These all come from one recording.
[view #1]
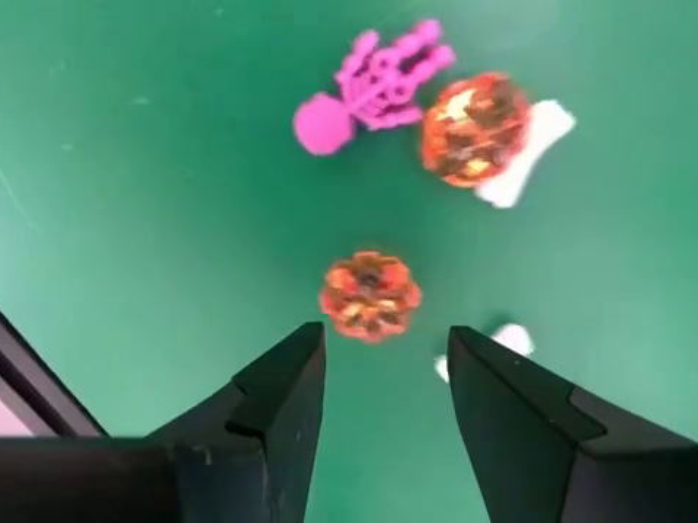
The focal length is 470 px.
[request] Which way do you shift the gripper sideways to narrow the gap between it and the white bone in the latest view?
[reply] right
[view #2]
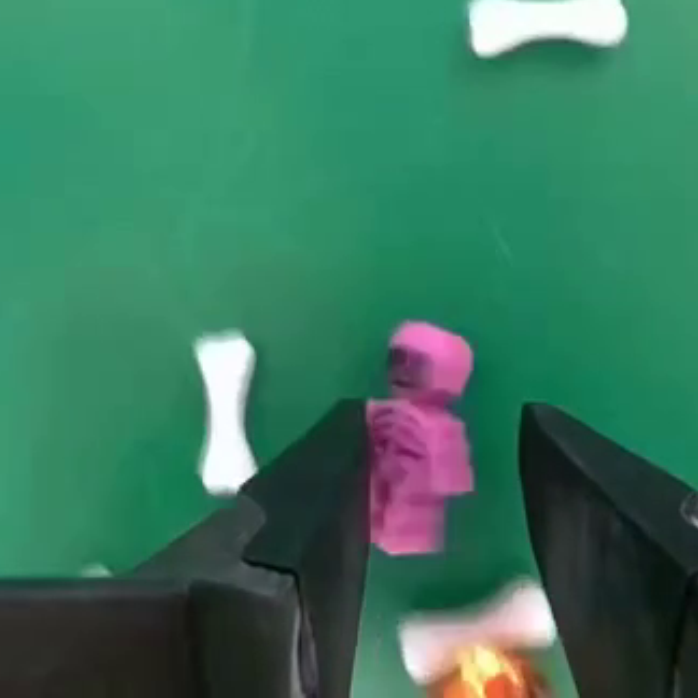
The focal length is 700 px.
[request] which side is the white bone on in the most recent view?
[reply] right
